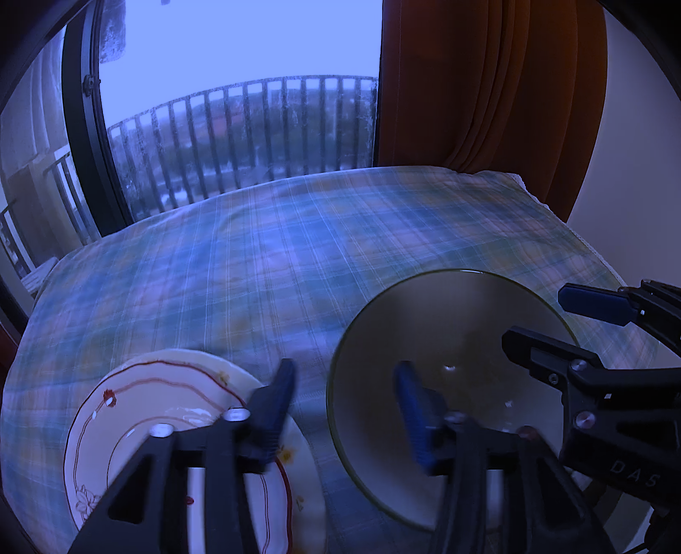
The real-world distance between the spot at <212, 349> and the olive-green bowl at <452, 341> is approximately 19.5 cm.
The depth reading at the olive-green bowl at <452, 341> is 13.6 cm.
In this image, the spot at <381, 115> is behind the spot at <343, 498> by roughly 31.4 cm.
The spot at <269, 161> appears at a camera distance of 57.2 cm.
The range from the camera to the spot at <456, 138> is 45.9 cm.
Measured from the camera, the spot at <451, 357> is 13.8 cm away.
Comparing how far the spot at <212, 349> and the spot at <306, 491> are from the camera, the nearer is the spot at <306, 491>.
